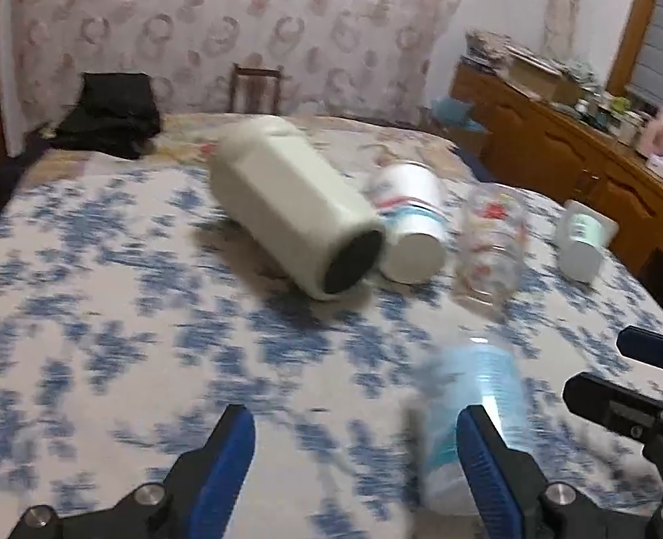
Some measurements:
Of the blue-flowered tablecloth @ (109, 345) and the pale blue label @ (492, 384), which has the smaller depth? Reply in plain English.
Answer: Checking the blue-flowered tablecloth @ (109, 345) against the pale blue label @ (492, 384), the one with less depth is the pale blue label.
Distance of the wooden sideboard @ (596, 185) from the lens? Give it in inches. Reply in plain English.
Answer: The distance from the camera to the wooden sideboard @ (596, 185) comes out to 50.4 inches.
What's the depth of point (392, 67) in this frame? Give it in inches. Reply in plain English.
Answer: Relative to the camera, point (392, 67) sits at a depth of 78.1 inches.
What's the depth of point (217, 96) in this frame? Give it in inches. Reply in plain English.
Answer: In camera coordinates, point (217, 96) has a depth of 74.6 inches.
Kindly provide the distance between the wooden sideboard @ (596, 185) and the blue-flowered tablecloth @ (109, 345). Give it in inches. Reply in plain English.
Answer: The real-world distance between the wooden sideboard @ (596, 185) and the blue-flowered tablecloth @ (109, 345) is approximately 62.3 inches.
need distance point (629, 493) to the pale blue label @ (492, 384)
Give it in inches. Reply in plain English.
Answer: A straight line from point (629, 493) to the pale blue label @ (492, 384) would be 5.8 inches long.
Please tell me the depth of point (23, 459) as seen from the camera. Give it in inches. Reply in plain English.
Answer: The distance from the camera to point (23, 459) comes out to 5.9 inches.
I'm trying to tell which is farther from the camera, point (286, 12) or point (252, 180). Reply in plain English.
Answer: Looking at point (286, 12) and point (252, 180), the one further back is point (286, 12).
